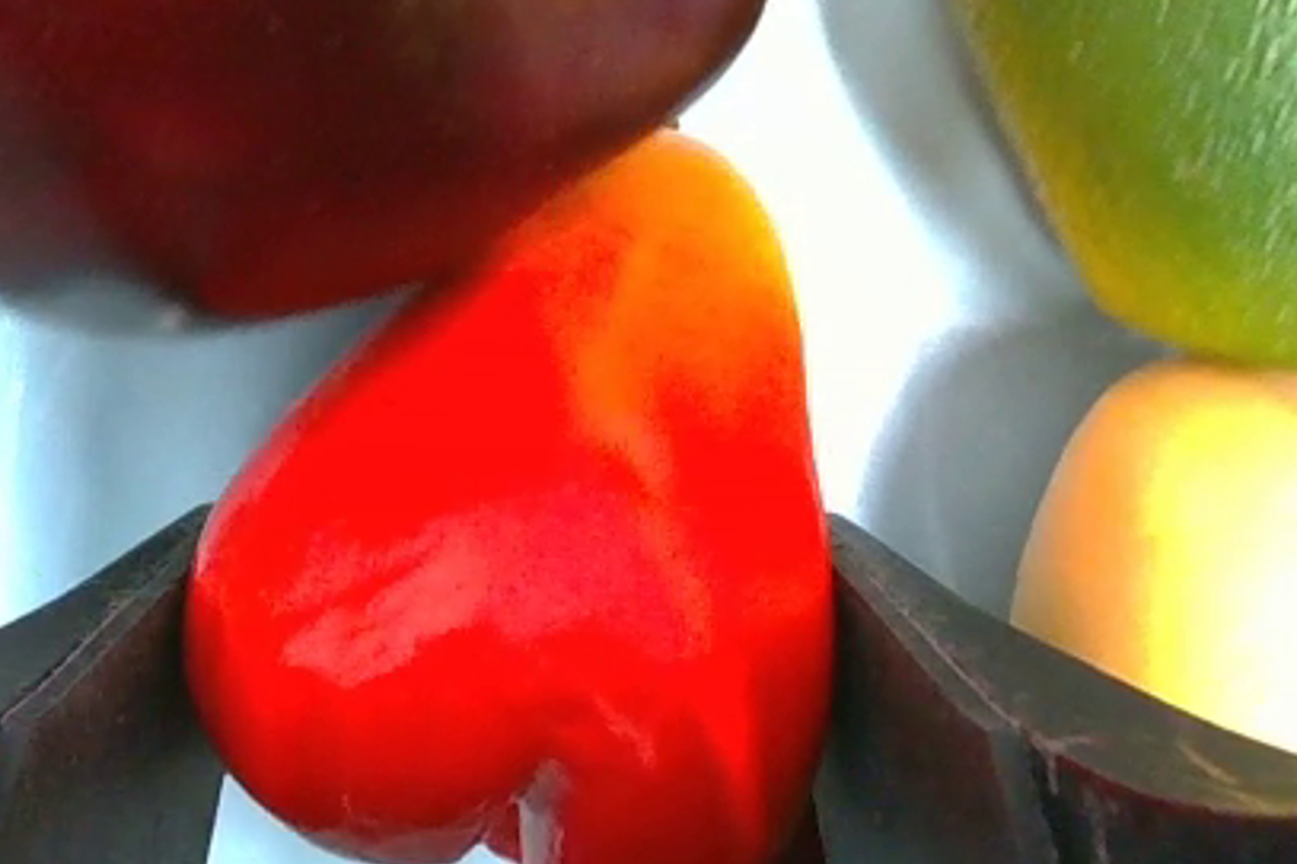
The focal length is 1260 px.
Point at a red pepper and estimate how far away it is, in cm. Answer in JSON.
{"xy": [511, 594], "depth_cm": 9.9}
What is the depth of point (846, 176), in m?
0.15
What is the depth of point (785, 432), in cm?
11.8
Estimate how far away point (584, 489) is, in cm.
10.3
